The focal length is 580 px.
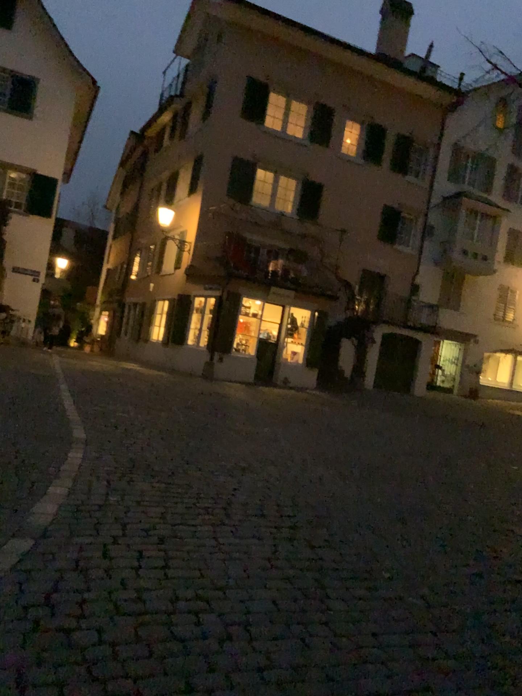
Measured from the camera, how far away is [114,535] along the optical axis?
3516 mm

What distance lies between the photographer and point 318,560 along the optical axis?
12.0 feet

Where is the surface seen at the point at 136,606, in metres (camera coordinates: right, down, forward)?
(-0.58, 1.24, 2.71)

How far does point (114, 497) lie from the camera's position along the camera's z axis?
13.9ft

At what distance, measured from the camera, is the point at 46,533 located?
3412mm

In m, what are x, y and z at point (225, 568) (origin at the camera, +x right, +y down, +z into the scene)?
(-0.20, 1.30, 3.31)

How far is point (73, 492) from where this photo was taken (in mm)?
4203

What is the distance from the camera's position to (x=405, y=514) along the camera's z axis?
193 inches

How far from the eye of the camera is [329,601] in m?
3.11

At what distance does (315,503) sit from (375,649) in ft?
7.26

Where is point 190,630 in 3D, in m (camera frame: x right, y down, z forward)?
(-0.31, 1.29, 2.58)

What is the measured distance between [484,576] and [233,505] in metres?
1.83

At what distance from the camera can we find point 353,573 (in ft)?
11.6

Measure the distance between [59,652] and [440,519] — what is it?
137 inches

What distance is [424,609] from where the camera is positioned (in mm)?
3184
